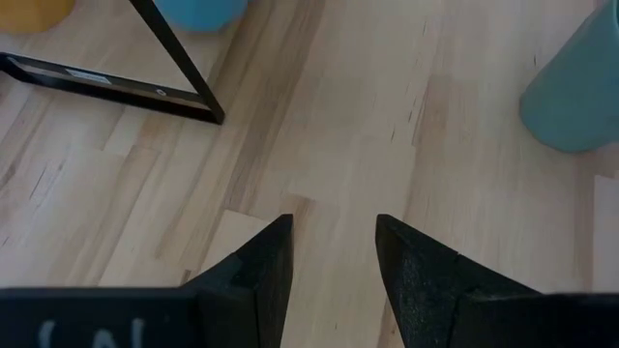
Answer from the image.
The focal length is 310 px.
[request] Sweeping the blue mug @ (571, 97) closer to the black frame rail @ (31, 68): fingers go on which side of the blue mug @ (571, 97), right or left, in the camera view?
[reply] Right
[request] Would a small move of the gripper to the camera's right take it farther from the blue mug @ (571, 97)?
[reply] No
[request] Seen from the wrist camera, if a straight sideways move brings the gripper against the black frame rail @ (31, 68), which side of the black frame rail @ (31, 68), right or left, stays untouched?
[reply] Left
